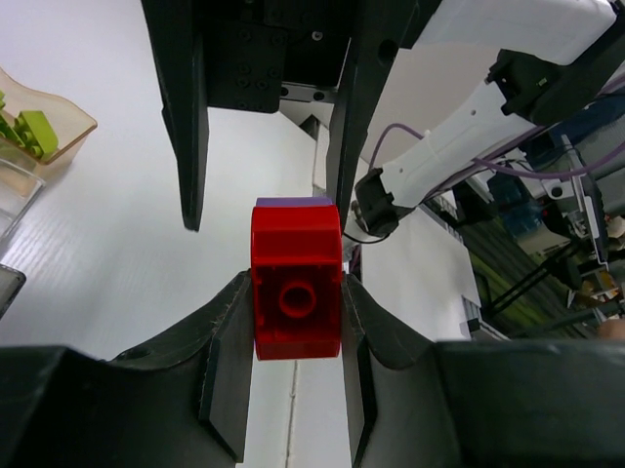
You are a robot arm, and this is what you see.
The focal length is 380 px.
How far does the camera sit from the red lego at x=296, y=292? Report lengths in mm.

141

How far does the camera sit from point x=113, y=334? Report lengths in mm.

360

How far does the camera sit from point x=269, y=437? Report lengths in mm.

423

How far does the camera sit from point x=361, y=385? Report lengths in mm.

81

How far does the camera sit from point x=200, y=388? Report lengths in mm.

72

